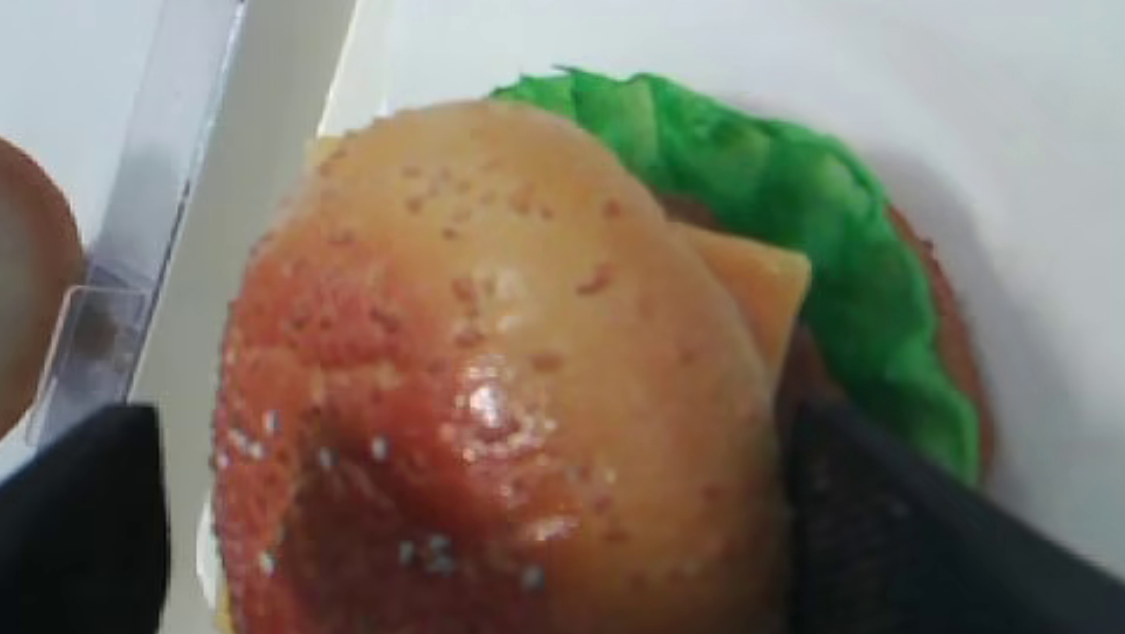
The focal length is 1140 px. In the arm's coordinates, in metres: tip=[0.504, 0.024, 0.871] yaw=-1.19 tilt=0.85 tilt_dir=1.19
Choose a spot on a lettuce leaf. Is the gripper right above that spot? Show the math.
Lettuce leaf: pixel (780, 183)
Where the gripper would land: (473, 476)
Offset right in the picture ≈ 0.008 m
Offset up in the picture ≈ 0.042 m
Picture right, in the arm's axes = (cos(yaw), sin(yaw)) = (cos(-1.19), sin(-1.19)) = (0.372, -0.928)
Picture up, in the arm's axes = (-sin(yaw), cos(yaw)) = (0.928, 0.372)
Move = offset right * picture right + offset up * picture up = 0.008 * (0.372, -0.928) + 0.042 * (0.928, 0.372) = (0.042, 0.008) m
New position = tip + move = (0.504, 0.024) + (0.042, 0.008) = (0.546, 0.032) m
Length of the move = sqrt(0.042^2 + 0.008^2) = 0.043 m
Lined up (within 0.02 m)? 0.043 >= 0.02, so no
